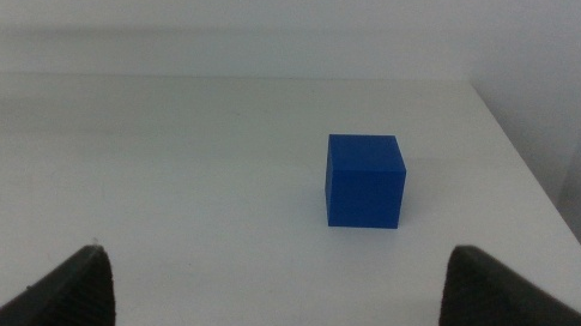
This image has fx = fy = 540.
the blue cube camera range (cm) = 36.7
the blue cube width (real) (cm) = 5.2
